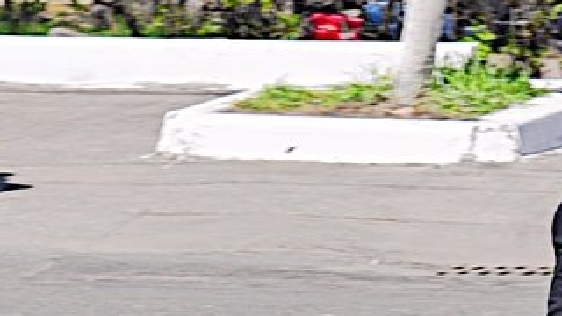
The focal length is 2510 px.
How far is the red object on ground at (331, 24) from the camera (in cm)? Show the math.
Edges: (306, 26), (363, 26)
Physical span ≈ 31.5 cm
Span in pixels = 363 - 306 = 57 px
Distance from the camera = focal length * physical span / span in pixels = 2510 * 31.5 / 57 = 1387.1 cm
